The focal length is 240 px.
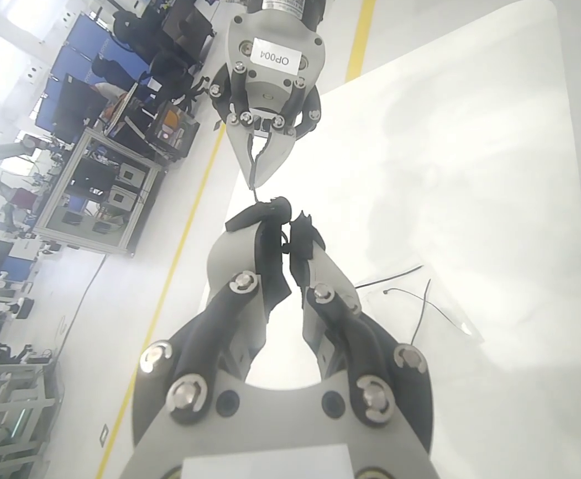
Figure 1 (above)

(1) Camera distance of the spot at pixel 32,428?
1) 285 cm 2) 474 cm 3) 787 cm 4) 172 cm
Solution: 1) 285 cm
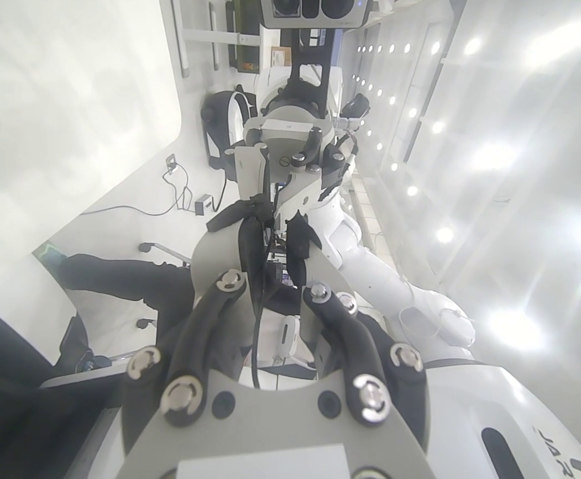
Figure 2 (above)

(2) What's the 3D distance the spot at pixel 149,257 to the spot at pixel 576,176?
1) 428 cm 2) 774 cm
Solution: 1) 428 cm
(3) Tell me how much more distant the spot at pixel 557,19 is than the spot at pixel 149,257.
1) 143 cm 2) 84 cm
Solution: 1) 143 cm
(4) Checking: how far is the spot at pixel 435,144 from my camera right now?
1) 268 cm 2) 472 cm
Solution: 2) 472 cm
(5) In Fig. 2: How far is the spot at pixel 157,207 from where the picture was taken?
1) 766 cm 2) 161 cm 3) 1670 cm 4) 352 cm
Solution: 2) 161 cm
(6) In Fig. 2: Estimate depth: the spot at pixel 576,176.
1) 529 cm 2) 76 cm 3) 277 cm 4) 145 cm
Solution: 3) 277 cm
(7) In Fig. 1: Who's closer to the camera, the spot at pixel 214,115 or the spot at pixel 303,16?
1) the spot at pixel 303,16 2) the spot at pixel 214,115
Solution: 1) the spot at pixel 303,16
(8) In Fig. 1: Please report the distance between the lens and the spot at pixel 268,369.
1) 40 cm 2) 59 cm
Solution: 1) 40 cm
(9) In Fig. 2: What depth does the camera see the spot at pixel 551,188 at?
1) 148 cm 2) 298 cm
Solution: 2) 298 cm
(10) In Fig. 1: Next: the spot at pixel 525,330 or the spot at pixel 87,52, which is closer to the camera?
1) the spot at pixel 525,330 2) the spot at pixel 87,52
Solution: 1) the spot at pixel 525,330
